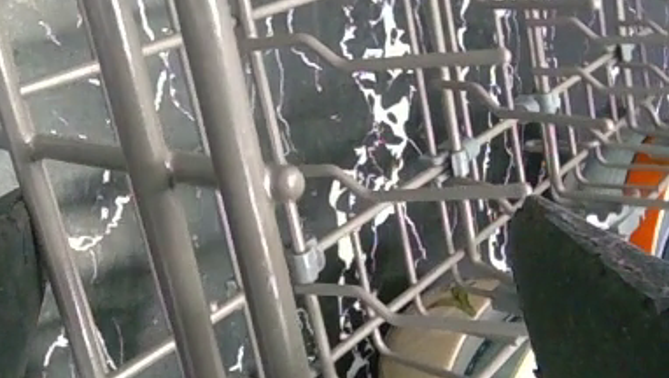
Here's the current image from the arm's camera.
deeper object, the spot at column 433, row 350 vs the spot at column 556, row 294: the spot at column 433, row 350
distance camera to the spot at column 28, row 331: 0.134 meters
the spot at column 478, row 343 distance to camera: 0.375 meters
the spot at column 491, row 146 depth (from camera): 0.470 meters
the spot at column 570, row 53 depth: 0.520 meters
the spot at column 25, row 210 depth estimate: 0.129 meters
